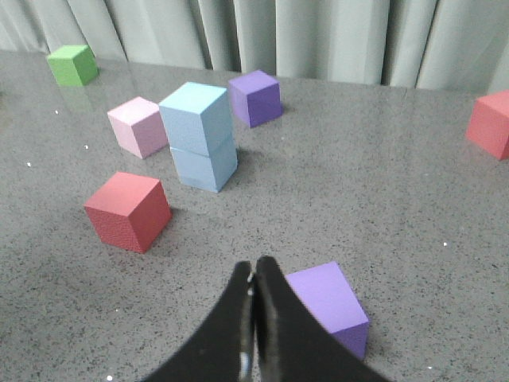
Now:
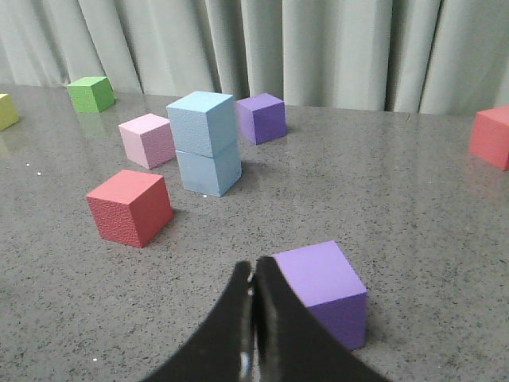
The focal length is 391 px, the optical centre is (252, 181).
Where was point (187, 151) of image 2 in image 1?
[181, 149]
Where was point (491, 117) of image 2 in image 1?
[490, 105]
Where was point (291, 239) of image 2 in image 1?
[290, 242]
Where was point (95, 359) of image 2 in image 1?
[109, 377]
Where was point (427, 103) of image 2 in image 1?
[425, 76]
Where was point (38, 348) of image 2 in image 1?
[53, 367]
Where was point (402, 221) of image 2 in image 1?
[399, 221]
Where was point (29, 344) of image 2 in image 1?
[43, 362]
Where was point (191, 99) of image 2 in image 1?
[183, 94]
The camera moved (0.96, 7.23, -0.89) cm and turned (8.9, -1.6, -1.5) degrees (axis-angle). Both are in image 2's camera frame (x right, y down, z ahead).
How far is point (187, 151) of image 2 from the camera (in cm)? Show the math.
In image 1: (181, 149)
Lens distortion: small
Without the rotation = (181, 149) rotated by (-8.9, 1.6, 1.5) degrees = (192, 208)
Shift in y = 208 - 151 = 57 px
Pixels from centre = 208 - 181 = 27 px
Depth = (focal length * move down - pixels from centre * move ahead) / shift = (391 * 7.23 - 27 * (-0.89)) / 57 = (2826.93 - (-24.03)) / 57 = 2850.96 / 57 = 50.0 cm
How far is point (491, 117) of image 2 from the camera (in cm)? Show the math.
In image 1: (490, 105)
Lens distortion: small
Without the rotation = (490, 105) rotated by (-8.9, 1.6, 1.5) degrees = (502, 172)
Shift in y = 172 - 117 = 55 px
Pixels from centre = 172 - 181 = -9 px
Depth = (focal length * move down - pixels from centre * move ahead) / shift = (391 * 7.23 - (-9) * (-0.89)) / 55 = (2826.93 - 8.01) / 55 = 2818.92 / 55 = 51.3 cm
